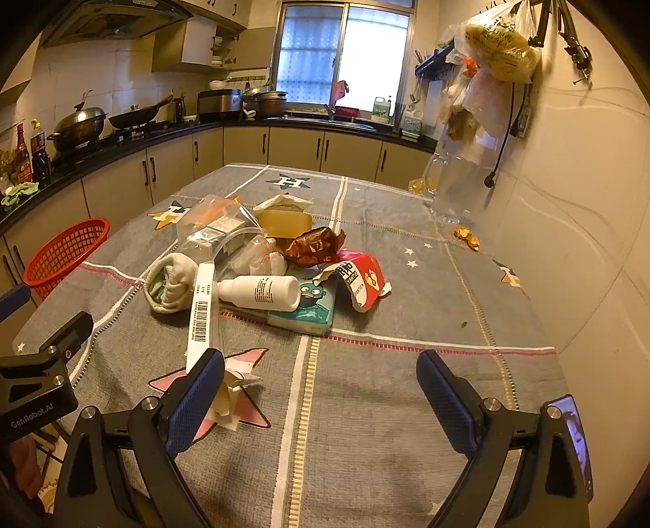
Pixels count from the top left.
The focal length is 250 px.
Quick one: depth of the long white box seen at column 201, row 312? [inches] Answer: Somewhere near 6.2 in.
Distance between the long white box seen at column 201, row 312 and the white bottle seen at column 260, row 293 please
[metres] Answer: About 0.057 m apart.
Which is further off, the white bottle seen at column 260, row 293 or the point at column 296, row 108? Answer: The point at column 296, row 108 is deeper.
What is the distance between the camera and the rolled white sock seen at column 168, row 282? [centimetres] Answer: Looks like 19.1 cm.
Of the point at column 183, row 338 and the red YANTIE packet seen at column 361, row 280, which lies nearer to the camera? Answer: Looks like the point at column 183, row 338.
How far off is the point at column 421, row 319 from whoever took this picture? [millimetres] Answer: The point at column 421, row 319 sits about 255 mm away.
